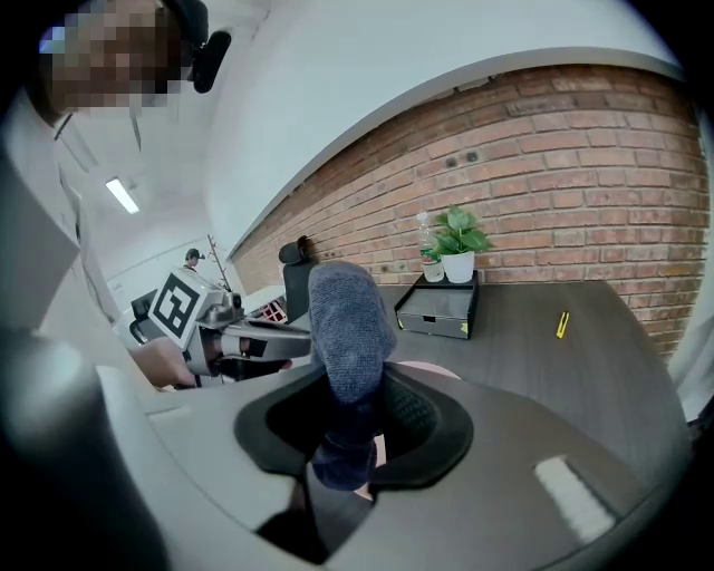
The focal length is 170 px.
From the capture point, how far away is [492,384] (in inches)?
9.14

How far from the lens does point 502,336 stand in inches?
12.44

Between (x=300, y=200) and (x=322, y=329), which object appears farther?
(x=300, y=200)

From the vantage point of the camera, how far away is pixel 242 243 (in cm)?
224.7

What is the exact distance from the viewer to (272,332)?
0.161 m

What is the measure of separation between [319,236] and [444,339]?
899mm

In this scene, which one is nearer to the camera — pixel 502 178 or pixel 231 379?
pixel 231 379

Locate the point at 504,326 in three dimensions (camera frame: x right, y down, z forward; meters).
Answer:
(0.374, 0.125, 0.338)

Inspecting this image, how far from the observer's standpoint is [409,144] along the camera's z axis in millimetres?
513

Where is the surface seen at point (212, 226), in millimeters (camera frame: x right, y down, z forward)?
(-3011, -1042, 2810)

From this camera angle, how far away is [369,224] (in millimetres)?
775

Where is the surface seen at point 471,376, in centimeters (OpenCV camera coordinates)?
(22.6, 19.7, 26.8)

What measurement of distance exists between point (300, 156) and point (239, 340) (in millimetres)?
859

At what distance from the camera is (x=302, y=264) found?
1083mm

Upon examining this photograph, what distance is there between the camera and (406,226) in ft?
2.189

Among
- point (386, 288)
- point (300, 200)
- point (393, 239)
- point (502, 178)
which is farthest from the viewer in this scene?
point (300, 200)

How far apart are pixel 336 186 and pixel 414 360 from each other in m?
0.826

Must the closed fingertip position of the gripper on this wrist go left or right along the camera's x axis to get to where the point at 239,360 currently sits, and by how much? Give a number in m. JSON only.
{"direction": "left", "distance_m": 0.138}

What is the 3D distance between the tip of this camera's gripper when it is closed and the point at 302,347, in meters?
0.088

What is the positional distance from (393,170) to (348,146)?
0.845 ft

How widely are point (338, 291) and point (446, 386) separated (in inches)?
2.93

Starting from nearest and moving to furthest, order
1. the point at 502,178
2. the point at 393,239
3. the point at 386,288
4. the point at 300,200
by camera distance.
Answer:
1. the point at 502,178
2. the point at 393,239
3. the point at 386,288
4. the point at 300,200

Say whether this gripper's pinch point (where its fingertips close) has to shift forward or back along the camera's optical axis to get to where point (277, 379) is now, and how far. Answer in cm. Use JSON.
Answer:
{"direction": "back", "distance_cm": 3.5}

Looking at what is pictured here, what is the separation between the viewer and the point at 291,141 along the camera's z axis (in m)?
0.684

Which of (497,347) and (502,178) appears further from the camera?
(502,178)

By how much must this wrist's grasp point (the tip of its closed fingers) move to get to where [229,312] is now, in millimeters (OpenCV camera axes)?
(-142, -11, 61)

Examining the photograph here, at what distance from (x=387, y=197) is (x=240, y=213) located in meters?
1.562
